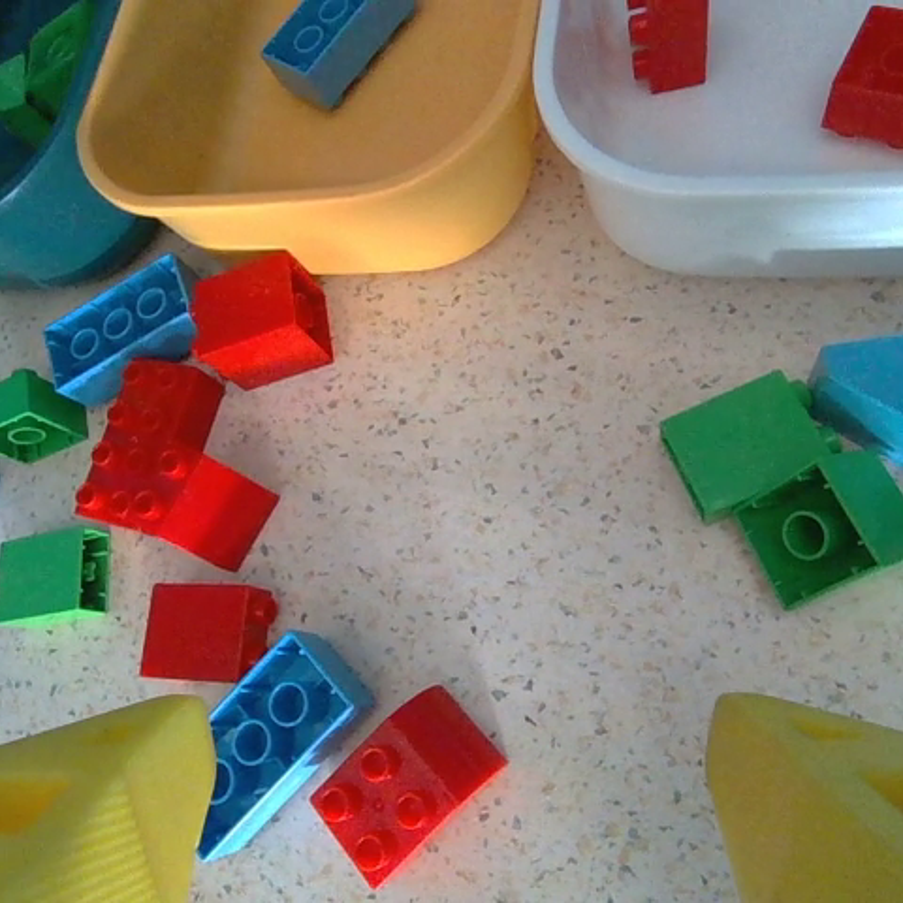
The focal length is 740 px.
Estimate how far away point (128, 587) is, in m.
0.275
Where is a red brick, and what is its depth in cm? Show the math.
Location: (407, 781)
Endpoints: (340, 844), (471, 719)
Span in pixels = √((471 − 340)² + (844 − 719)²) = 181 px
True span ≈ 5.0 cm
Distance from the camera = focal length × true span ÷ span in pixels = 740 × 5.0 ÷ 181 = 20.4 cm
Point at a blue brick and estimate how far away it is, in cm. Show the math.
Location: (271, 734)
Endpoints: (215, 707), (301, 783)
Span in pixels = √((301 − 215)² + (783 − 707)²) = 115 px
True span ≈ 3.5 cm
Distance from the camera = focal length × true span ÷ span in pixels = 740 × 3.5 ÷ 115 = 22.5 cm
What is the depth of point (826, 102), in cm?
23.8
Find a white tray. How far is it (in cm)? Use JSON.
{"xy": [783, 207], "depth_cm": 18.6}
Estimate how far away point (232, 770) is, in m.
0.221
